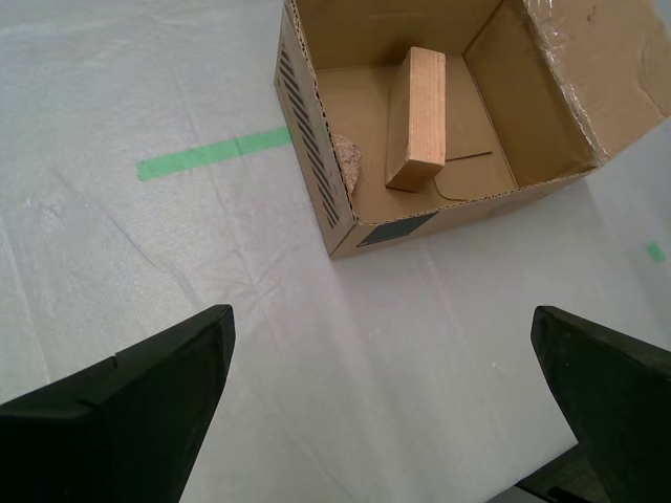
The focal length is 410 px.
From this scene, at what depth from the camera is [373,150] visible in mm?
420

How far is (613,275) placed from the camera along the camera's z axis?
45.8 centimetres

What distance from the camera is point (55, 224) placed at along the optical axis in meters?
0.338

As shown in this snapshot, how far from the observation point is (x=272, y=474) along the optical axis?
1.085 ft

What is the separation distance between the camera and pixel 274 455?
33.4 cm

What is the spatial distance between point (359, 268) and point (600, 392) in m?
0.312

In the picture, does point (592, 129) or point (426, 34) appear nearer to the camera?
point (592, 129)

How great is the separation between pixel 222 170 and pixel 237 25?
165 millimetres

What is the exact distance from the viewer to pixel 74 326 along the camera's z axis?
0.323 metres

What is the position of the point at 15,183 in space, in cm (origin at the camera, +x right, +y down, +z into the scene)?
(-27.3, -6.0, 33.8)

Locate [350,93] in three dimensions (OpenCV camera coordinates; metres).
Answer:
(0.007, -0.170, 0.431)

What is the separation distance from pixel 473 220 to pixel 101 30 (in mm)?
404

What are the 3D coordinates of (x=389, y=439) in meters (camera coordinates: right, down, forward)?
(0.040, 0.161, 0.359)

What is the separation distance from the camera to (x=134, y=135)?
1.221 feet

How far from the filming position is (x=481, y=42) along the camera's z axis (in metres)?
0.444

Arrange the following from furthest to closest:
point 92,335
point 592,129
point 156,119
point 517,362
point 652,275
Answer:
point 652,275 > point 517,362 > point 156,119 > point 592,129 > point 92,335

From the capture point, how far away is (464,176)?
439 mm

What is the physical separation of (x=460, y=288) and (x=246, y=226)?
216 millimetres

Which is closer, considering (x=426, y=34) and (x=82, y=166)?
(x=82, y=166)

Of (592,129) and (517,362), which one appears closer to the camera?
(592,129)

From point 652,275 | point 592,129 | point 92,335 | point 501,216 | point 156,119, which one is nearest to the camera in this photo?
point 92,335

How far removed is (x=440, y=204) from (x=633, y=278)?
0.808 ft

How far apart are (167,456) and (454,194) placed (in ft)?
1.308
